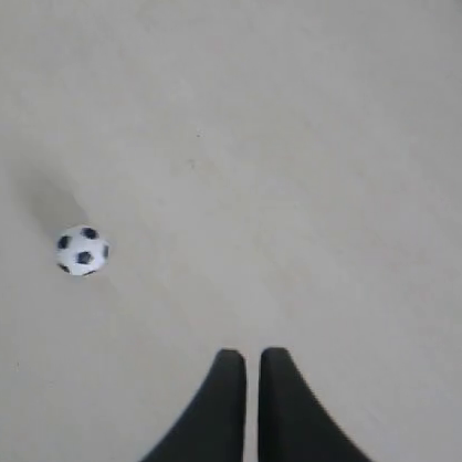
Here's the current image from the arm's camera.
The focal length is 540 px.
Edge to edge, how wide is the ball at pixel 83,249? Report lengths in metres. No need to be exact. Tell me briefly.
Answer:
The ball at pixel 83,249 has a width of 0.04 metres.
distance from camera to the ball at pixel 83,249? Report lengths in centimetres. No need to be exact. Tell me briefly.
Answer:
The distance from the camera to the ball at pixel 83,249 is 40 centimetres.
